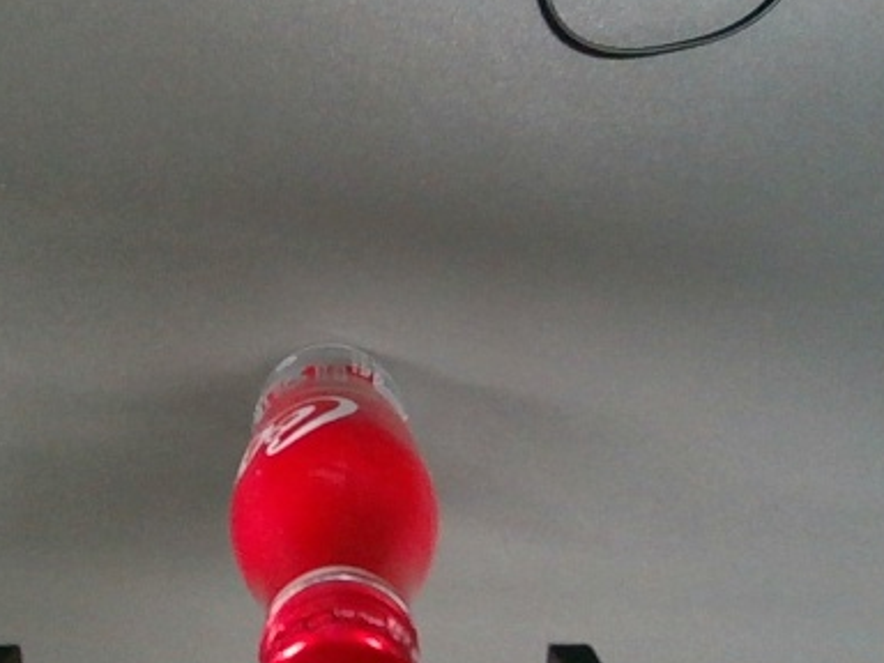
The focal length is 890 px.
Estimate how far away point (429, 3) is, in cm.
29.3
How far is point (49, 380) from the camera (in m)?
0.313
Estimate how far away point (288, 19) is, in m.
0.292
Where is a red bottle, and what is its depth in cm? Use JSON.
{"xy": [332, 493], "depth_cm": 19.0}
